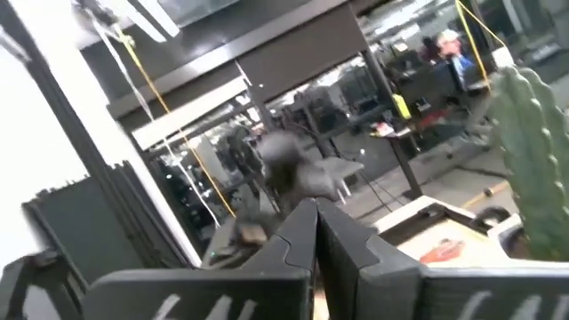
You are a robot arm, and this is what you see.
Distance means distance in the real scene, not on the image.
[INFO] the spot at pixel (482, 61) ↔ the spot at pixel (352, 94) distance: 146.6 cm
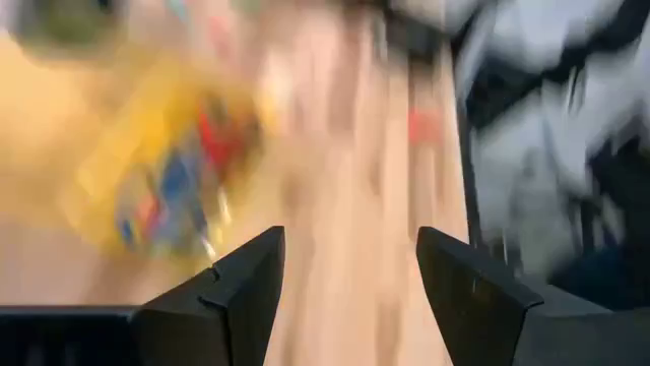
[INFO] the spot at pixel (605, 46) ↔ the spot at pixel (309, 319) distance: 70.0 cm
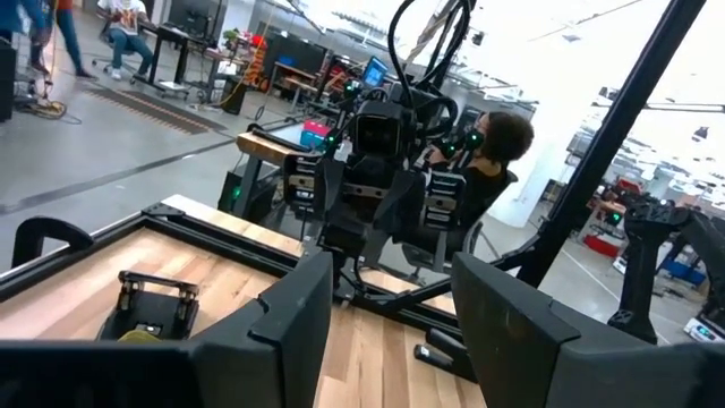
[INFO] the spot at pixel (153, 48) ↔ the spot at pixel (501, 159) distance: 522.7 cm
